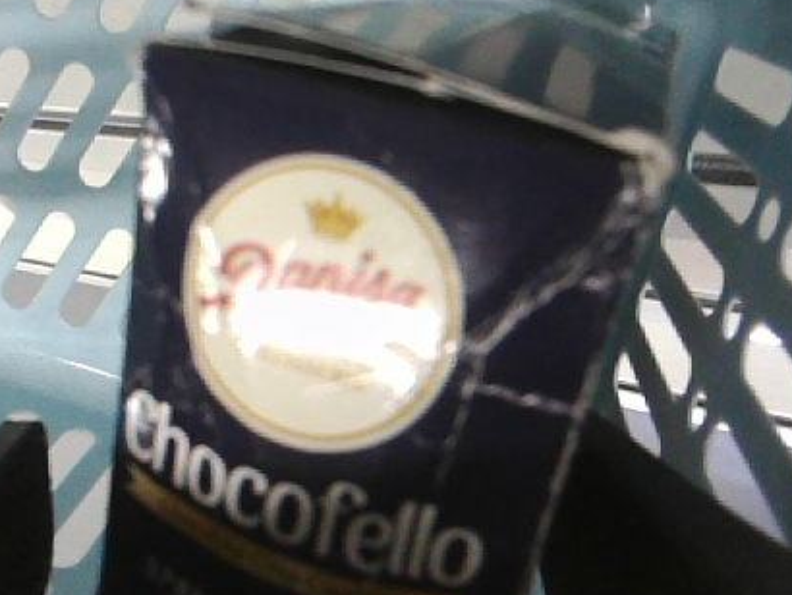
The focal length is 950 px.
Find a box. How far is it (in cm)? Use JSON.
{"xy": [348, 396], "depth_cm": 8.0}
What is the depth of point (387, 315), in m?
0.078
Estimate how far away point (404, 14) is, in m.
0.191
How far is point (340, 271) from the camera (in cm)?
7.8
